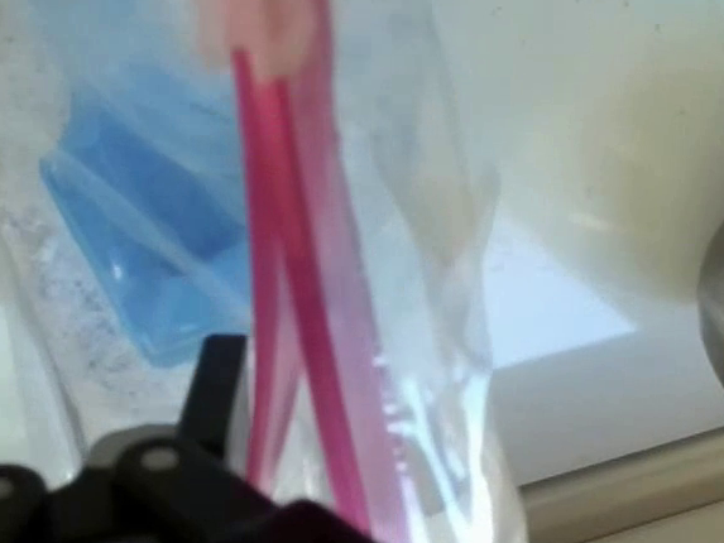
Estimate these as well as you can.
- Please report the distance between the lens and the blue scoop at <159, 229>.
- 0.255 m.
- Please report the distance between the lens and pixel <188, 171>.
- 0.251 m.
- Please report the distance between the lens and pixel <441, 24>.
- 0.327 m.
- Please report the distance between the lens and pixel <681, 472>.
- 0.479 m.
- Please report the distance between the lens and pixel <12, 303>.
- 0.329 m.
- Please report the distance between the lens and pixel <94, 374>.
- 0.349 m.
